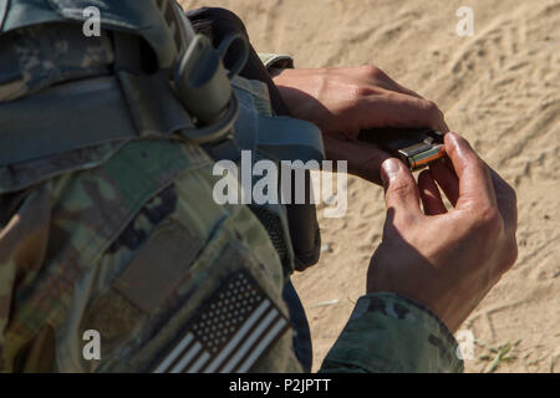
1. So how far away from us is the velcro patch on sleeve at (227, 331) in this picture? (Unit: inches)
About 25.5 inches.
